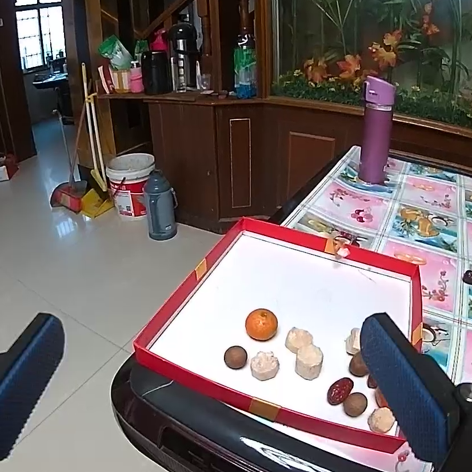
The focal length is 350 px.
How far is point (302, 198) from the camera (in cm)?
63.1
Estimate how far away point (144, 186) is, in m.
1.824
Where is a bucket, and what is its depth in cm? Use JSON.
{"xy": [127, 172], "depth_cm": 196.1}
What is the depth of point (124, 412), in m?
0.299
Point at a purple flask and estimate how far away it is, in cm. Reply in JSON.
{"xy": [378, 92], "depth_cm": 60.2}
